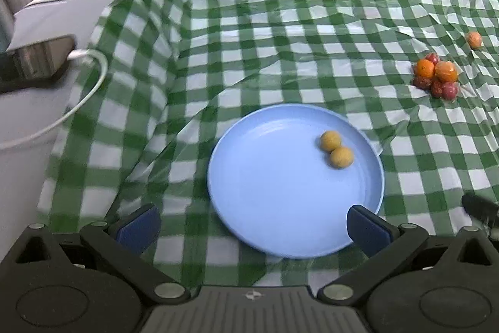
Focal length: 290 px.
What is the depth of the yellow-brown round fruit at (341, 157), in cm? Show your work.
Physical size ~ 3.0 cm
Edge pixels: (331, 164), (352, 151)
Apparent size = sqrt((352 - 331)**2 + (164 - 151)**2) = 25 px
Depth = focal length * physical size / apparent size = 290 * 3.0 / 25 = 34.8 cm
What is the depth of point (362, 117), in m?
0.388
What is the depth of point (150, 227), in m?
0.123
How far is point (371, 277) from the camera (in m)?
0.063
